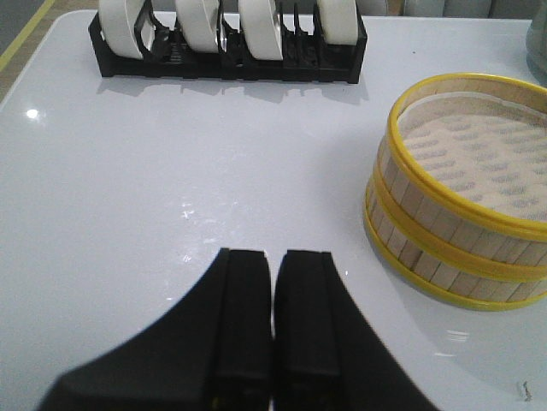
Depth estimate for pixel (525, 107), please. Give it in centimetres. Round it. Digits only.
47
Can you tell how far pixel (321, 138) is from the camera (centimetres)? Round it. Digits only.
58
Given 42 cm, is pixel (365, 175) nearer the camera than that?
no
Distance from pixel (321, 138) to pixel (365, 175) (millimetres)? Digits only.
85
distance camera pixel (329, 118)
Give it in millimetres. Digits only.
604
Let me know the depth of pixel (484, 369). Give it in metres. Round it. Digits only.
0.37
